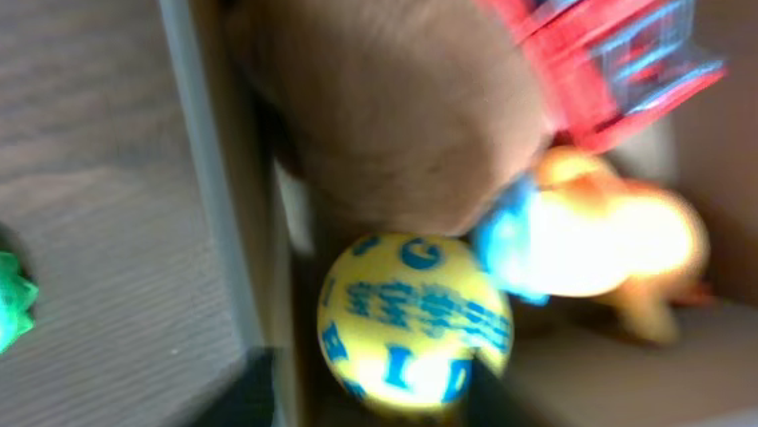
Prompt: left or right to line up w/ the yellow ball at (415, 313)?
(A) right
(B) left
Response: A

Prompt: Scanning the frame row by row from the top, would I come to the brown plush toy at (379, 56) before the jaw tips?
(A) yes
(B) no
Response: A

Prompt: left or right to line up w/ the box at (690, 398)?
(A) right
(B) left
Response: A

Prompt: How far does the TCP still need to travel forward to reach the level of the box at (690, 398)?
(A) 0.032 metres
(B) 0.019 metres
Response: B

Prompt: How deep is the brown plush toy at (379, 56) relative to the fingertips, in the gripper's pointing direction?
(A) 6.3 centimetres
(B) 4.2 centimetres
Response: B

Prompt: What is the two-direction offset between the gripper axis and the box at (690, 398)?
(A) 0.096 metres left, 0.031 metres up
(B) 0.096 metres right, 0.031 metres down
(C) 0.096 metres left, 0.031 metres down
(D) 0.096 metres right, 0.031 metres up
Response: B

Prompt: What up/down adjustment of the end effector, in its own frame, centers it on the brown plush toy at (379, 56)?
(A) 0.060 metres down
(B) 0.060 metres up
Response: B

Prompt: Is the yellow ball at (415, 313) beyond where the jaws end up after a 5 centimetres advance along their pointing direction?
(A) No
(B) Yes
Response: A

